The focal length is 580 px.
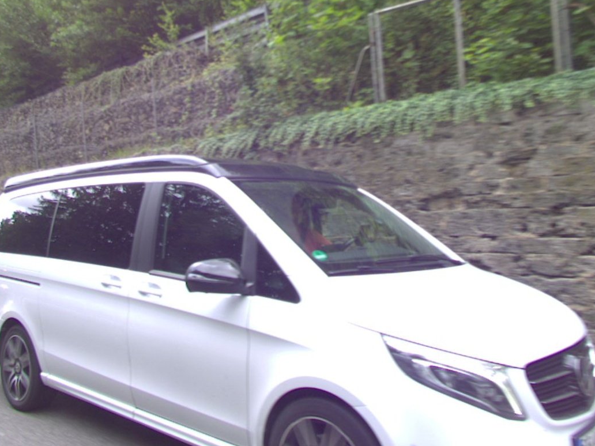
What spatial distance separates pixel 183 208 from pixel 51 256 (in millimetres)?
1936

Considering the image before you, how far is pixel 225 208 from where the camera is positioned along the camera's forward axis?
5345 millimetres

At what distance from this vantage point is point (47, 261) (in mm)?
4541

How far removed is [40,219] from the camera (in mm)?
4764

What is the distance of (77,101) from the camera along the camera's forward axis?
15.7 m

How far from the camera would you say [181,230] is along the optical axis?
5719mm

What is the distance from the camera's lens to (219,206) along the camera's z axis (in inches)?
214

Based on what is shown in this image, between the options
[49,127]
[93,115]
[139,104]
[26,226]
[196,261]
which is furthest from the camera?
[49,127]

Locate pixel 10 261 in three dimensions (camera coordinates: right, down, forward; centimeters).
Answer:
(-237, 31, 472)

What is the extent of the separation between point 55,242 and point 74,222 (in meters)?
0.52

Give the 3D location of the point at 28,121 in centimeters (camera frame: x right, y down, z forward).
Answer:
(-836, -306, 1772)

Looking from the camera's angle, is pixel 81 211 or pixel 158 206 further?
pixel 158 206

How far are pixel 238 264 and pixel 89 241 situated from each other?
109cm

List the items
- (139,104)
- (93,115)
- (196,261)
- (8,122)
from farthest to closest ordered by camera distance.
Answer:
(8,122) → (93,115) → (139,104) → (196,261)

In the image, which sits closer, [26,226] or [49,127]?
[26,226]

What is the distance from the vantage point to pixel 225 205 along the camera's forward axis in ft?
17.5

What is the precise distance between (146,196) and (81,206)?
560 mm

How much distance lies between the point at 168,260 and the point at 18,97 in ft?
57.9

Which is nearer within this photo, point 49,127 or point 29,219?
point 29,219

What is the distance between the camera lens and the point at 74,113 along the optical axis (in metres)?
15.6

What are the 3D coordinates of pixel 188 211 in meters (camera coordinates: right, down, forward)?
(-1.14, -0.11, 5.98)

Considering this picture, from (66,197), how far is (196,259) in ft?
4.52

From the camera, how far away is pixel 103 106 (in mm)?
14870
